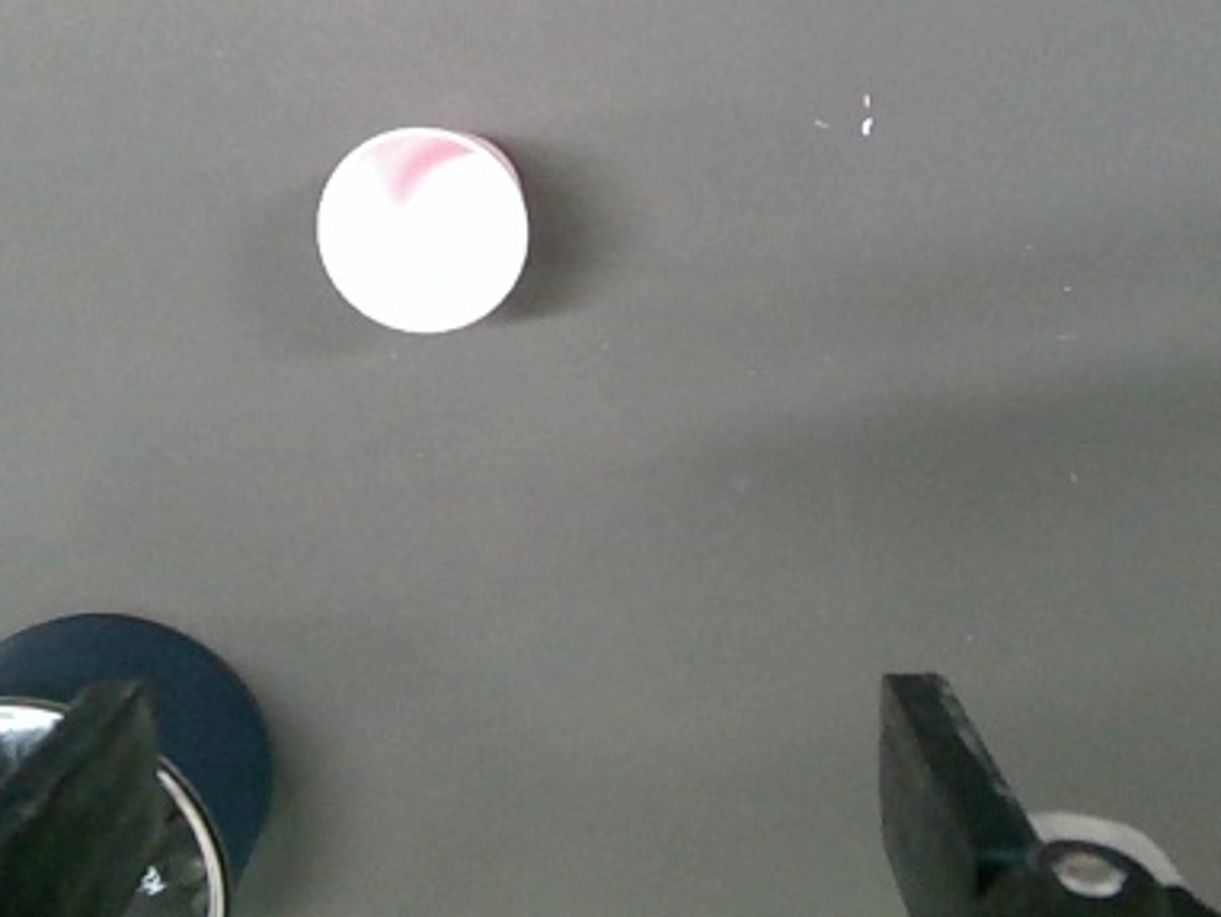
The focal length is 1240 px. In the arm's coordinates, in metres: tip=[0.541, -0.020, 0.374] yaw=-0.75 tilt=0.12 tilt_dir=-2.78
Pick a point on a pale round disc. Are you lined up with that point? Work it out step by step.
Pale round disc: at (423, 231)
Spot straight below the gripper: (622, 268)
Gap right in the picture ≈ -0.078 m
Gap up in the picture ≈ 0.022 m
Picture right, in the arm's axes = (cos(yaw), sin(yaw)) = (cos(-0.75), sin(-0.75)) = (0.732, -0.682)
Picture up, in the arm's axes = (-sin(yaw), cos(yaw)) = (0.682, 0.732)
Move = gap right * picture right + gap up * picture up = -0.078 * (0.732, -0.682) + 0.022 * (0.682, 0.732) = (-0.042, 0.069) m
New position = tip + move = (0.541, -0.020) + (-0.042, 0.069) = (0.499, 0.049) m
Distance to move = sqrt((-0.042)^2 + 0.069^2) = 0.081 m
Lined up (within 0.02 m)? 0.081 >= 0.02, so no
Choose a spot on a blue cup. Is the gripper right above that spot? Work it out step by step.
Blue cup: at (215, 726)
Spot straight below the gripper: (622, 268)
Gap right in the picture ≈ -0.184 m
Gap up in the picture ≈ -0.200 m
Picture right, in the arm's axes = (cos(yaw), sin(yaw)) = (cos(-0.75), sin(-0.75)) = (0.732, -0.682)
Picture up, in the arm's axes = (-sin(yaw), cos(yaw)) = (0.682, 0.732)
Move = gap right * picture right + gap up * picture up = -0.184 * (0.732, -0.682) + (-0.200) * (0.682, 0.732) = (-0.271, -0.021) m
New position = tip + move = (0.541, -0.020) + (-0.271, -0.021) = (0.270, -0.041) m
Distance to move = sqrt((-0.271)^2 + (-0.021)^2) = 0.272 m
Lined up (within 0.02 m)? 0.272 >= 0.02, so no
